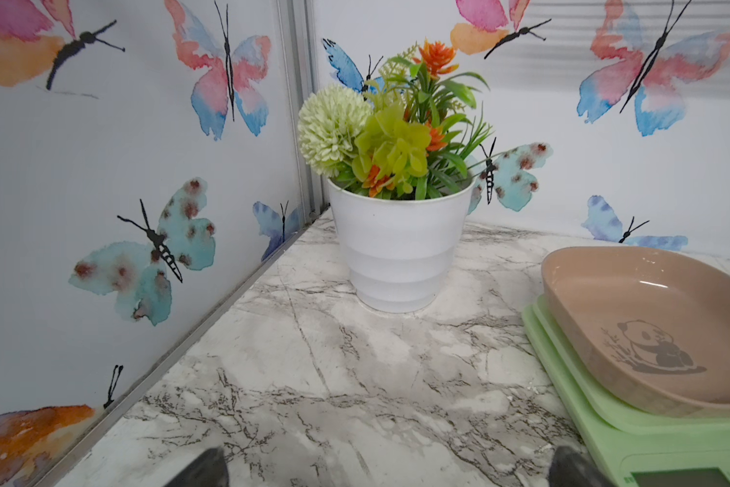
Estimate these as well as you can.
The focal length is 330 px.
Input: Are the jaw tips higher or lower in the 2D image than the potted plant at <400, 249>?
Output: lower
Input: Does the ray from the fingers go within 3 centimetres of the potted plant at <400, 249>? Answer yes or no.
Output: yes
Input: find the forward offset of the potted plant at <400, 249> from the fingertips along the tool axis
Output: around 6.9 inches
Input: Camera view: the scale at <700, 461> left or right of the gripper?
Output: right
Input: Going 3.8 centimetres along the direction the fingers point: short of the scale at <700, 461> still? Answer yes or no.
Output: yes
